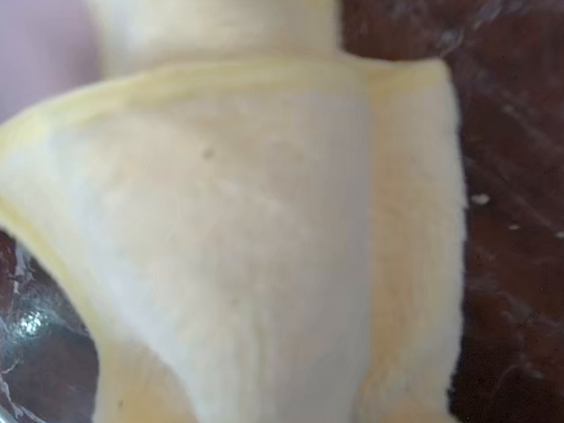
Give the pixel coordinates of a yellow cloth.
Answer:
[251,223]

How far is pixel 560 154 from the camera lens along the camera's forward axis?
105mm

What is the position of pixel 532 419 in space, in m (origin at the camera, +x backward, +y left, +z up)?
(-0.133, -0.072, -0.055)

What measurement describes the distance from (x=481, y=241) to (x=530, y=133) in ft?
0.096

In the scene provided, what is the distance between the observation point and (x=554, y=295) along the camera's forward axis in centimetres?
11.8

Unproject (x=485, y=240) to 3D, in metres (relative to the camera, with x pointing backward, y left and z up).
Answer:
(-0.120, -0.054, -0.007)

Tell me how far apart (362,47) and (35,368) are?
0.706 ft

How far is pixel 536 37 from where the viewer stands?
3.87 inches

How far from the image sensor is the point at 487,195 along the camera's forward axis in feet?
0.379

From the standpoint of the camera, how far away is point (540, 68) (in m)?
0.100

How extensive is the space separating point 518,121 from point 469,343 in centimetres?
6.1

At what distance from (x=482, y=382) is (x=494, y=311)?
23mm

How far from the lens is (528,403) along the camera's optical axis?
0.132 metres

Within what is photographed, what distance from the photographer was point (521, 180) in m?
0.111

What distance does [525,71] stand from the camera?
0.334 ft
